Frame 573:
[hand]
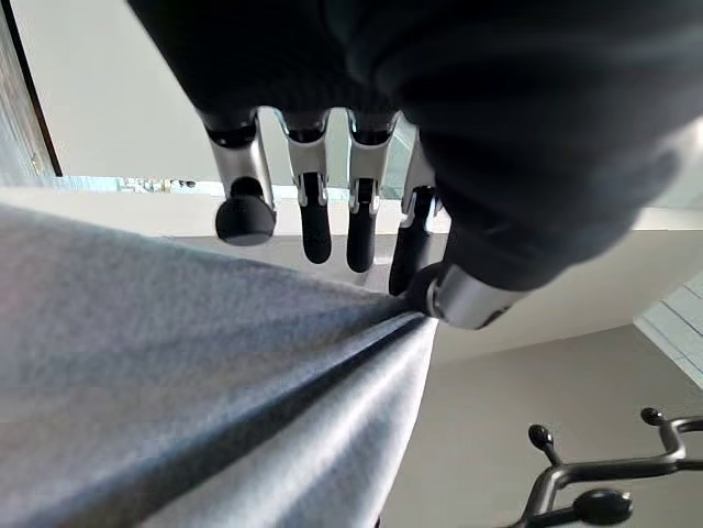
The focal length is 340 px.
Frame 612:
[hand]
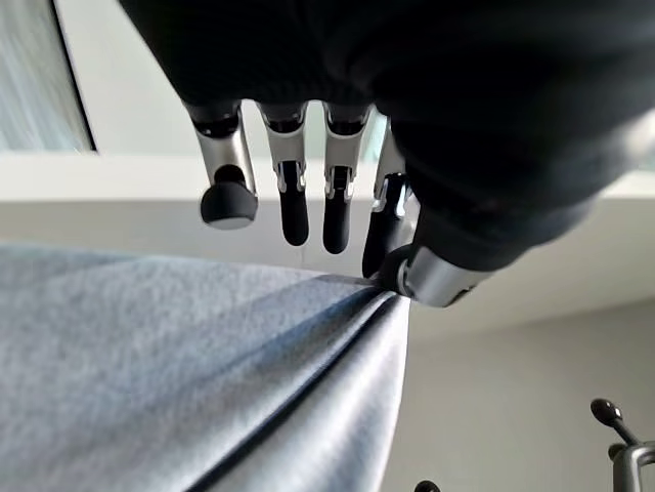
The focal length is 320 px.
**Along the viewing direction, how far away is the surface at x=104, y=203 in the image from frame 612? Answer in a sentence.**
The camera is separated from the surface at x=104, y=203 in the image from frame 612 by 14.1in.

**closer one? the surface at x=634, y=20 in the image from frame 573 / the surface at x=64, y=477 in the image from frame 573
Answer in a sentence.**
Between the surface at x=634, y=20 in the image from frame 573 and the surface at x=64, y=477 in the image from frame 573, the one that comes first in depth is the surface at x=634, y=20 in the image from frame 573.

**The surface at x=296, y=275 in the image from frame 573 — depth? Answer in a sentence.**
The surface at x=296, y=275 in the image from frame 573 appears at a camera distance of 4.2in.

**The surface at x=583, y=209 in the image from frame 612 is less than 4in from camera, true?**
yes

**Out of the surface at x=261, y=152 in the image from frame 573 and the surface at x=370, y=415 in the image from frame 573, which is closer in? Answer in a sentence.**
In the comparison between the surface at x=261, y=152 in the image from frame 573 and the surface at x=370, y=415 in the image from frame 573, the closer to the camera is the surface at x=370, y=415 in the image from frame 573.

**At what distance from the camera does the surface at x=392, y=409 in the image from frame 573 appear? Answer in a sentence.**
The surface at x=392, y=409 in the image from frame 573 sits 4.0in from the camera.

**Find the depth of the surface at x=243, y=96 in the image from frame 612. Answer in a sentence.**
The picture puts the surface at x=243, y=96 in the image from frame 612 at a depth of 3.2in.

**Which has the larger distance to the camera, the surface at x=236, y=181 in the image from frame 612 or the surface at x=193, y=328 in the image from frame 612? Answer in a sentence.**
Seen from the camera, of the surface at x=236, y=181 in the image from frame 612 and the surface at x=193, y=328 in the image from frame 612 the further one is the surface at x=236, y=181 in the image from frame 612.

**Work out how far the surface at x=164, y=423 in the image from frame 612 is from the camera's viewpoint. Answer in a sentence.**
The z-distance from the camera to the surface at x=164, y=423 in the image from frame 612 is 2.9in.

